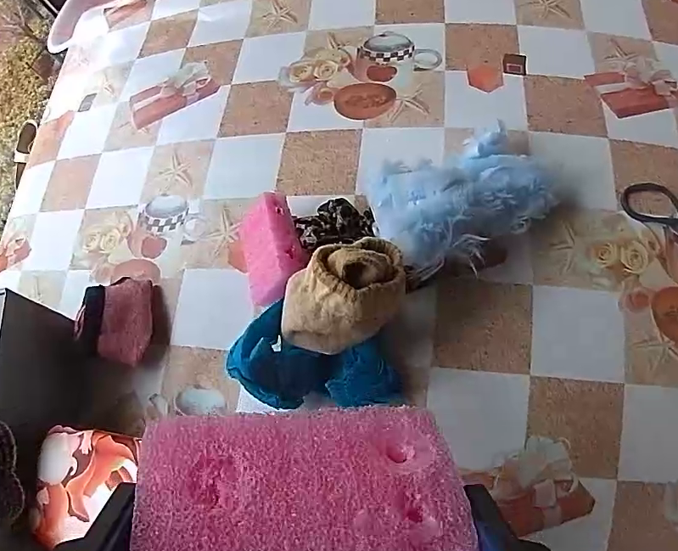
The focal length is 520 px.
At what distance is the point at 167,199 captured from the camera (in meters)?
0.439

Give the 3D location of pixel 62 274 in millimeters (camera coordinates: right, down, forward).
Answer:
(-257, -8, 442)

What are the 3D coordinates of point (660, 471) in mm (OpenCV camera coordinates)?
(212, 117, 275)

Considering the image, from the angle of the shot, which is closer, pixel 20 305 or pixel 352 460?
pixel 352 460

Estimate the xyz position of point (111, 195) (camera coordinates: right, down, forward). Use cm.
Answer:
(-21.2, -8.1, 45.9)

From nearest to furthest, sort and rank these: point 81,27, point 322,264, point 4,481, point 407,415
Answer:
point 407,415 < point 4,481 < point 322,264 < point 81,27

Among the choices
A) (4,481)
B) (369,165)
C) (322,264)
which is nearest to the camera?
(4,481)

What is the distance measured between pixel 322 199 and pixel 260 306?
0.098 meters

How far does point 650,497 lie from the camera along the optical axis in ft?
0.889

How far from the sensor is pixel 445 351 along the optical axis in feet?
1.108

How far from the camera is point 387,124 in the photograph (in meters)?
0.413

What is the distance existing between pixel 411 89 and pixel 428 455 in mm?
371

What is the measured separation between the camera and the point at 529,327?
13.02 inches

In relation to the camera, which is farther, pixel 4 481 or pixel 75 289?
pixel 75 289

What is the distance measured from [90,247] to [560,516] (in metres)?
0.440

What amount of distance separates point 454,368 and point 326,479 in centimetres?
24.3

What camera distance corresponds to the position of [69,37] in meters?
0.926

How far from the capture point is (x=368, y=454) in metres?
0.109

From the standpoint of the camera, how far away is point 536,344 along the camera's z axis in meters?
0.326

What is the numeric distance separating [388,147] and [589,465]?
0.898 ft

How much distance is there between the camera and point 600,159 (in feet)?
1.186

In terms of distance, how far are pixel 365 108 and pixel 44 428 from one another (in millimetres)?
361

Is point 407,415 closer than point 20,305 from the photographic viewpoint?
Yes
